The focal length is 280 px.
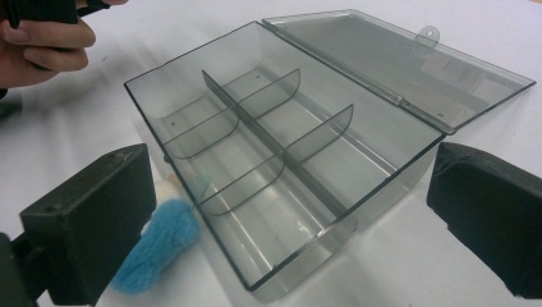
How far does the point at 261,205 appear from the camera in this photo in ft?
0.589

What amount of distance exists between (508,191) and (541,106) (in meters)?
0.197

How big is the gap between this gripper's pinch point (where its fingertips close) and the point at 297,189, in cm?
7.3

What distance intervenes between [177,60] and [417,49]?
21.3 centimetres

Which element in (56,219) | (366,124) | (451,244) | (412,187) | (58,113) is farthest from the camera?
(58,113)

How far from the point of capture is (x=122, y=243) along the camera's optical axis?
7.0 cm

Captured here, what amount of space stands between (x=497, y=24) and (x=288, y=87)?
21.1cm

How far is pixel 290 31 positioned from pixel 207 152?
0.587 feet

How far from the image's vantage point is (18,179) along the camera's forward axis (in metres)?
0.226

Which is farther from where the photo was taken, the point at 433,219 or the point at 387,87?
the point at 387,87

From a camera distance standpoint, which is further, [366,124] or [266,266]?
[366,124]

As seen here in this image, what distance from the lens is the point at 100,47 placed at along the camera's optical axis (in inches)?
13.66

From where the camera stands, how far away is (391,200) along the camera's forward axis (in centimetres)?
16.9

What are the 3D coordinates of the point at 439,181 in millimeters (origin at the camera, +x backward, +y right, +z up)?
(-78, 48, -8)

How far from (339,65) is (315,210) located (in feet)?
0.321

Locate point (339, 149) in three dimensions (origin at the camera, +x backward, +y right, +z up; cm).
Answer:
(-19.9, 4.9, 0.3)

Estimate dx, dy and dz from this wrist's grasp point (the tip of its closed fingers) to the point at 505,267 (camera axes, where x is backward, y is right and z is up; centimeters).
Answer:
(4.8, 4.6, -2.0)

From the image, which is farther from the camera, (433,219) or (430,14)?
(430,14)

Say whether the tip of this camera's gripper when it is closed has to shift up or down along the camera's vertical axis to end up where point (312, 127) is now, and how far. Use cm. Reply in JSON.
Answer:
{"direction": "up", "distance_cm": 2.7}

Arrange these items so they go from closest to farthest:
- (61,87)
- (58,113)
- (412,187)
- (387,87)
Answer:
1. (412,187)
2. (387,87)
3. (58,113)
4. (61,87)

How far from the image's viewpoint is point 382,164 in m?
0.186

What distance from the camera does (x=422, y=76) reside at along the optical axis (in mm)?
232

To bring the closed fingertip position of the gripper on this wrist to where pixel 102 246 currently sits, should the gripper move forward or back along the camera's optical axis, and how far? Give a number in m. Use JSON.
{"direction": "back", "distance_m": 0.049}

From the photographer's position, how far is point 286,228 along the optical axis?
0.168 metres

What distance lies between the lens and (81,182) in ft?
0.212

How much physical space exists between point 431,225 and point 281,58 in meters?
0.173

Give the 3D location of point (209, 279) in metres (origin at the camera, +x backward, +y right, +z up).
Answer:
(-0.156, -0.035, -0.071)
